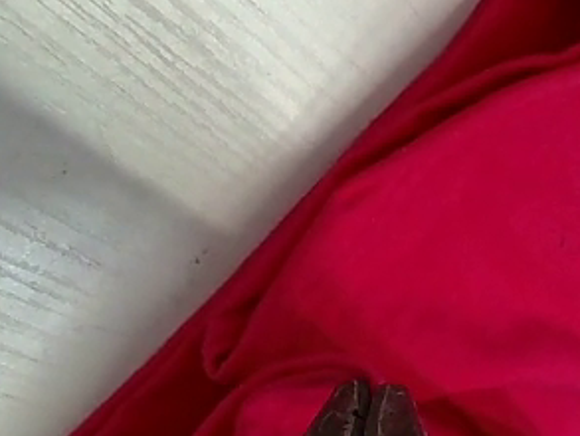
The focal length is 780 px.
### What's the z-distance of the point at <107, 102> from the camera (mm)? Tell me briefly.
142 millimetres, roughly.

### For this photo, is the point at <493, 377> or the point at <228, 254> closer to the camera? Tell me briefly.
The point at <228, 254>, it seems.

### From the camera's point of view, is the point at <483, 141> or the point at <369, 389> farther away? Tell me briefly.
Farther: the point at <483, 141>

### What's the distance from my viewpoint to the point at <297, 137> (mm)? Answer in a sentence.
The camera is 166 millimetres from the point at <297, 137>.

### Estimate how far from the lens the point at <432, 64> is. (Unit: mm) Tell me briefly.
Estimated at 174 millimetres.

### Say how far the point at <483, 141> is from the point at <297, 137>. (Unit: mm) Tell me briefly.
About 49 millimetres, straight-line.

